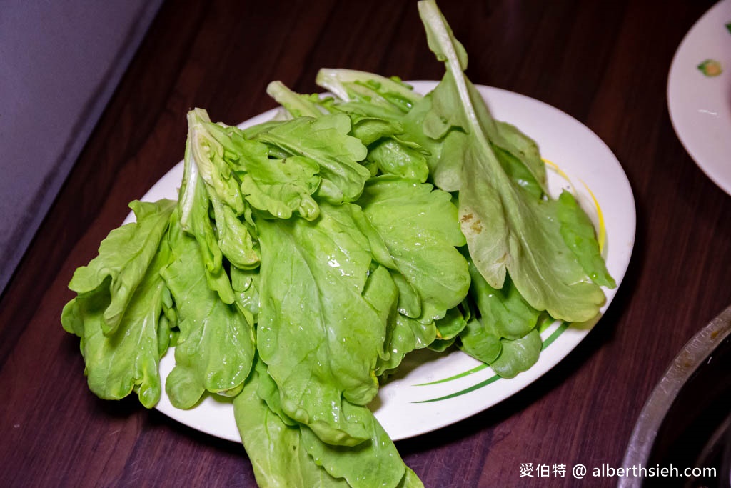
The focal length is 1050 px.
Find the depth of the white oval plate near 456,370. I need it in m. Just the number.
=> 0.530
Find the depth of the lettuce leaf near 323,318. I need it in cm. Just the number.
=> 49.0
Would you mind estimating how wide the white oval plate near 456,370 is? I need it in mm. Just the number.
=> 192
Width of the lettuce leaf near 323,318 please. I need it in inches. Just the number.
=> 2.5
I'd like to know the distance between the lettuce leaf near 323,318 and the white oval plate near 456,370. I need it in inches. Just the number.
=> 3.3
